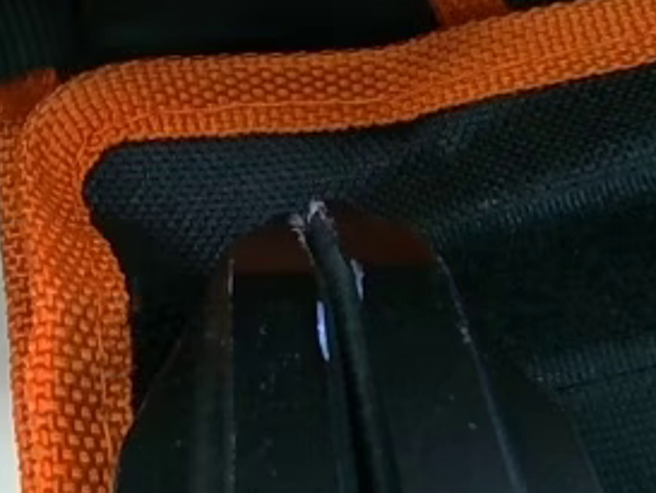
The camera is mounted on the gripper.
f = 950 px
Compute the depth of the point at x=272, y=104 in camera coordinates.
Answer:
11.0 cm
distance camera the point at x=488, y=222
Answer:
10.5 cm
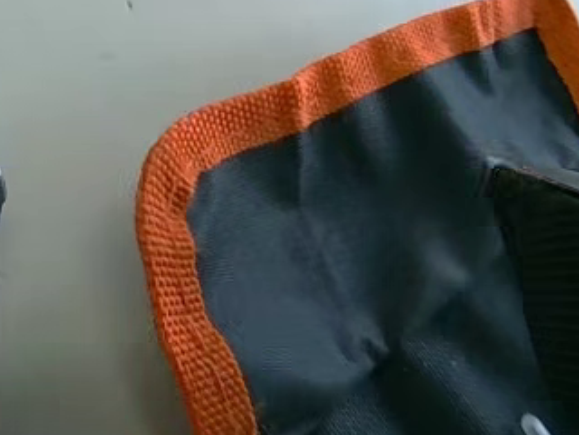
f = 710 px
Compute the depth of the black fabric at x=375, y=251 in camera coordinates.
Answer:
12.8 cm
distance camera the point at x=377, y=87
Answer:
14.3 cm
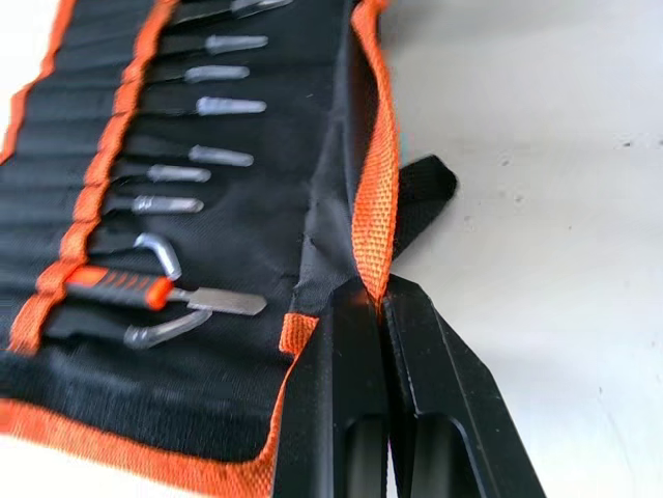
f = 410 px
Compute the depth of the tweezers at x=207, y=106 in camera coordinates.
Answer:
15.9 cm
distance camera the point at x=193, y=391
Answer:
11.2 cm
